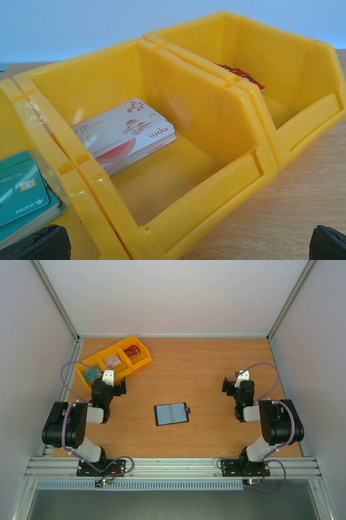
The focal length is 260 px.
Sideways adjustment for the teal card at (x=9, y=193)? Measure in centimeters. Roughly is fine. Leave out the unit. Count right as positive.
-14
